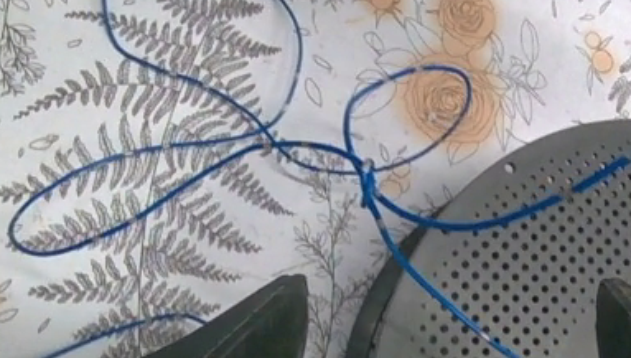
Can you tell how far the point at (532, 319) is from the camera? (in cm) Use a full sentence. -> From the look of it, the point at (532, 319) is 21.1 cm from the camera.
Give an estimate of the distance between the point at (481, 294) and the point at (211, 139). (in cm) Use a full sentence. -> Taking depth into account, the point at (481, 294) and the point at (211, 139) are 12.5 cm apart.
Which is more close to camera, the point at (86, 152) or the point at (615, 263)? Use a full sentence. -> Of the two, the point at (86, 152) and the point at (615, 263), the one nearest the camera is the point at (615, 263).
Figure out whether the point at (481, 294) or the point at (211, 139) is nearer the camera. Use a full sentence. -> In this photo, of the point at (211, 139) and the point at (481, 294), the one closer to the camera is the point at (481, 294).
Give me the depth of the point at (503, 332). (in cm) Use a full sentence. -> In this image, the depth of the point at (503, 332) is roughly 20.7 cm.
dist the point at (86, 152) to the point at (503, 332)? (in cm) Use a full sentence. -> Taking depth into account, the point at (86, 152) and the point at (503, 332) are 16.4 cm apart.
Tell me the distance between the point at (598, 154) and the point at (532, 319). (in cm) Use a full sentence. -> Going straight from the point at (598, 154) to the point at (532, 319) covers 6.1 cm.
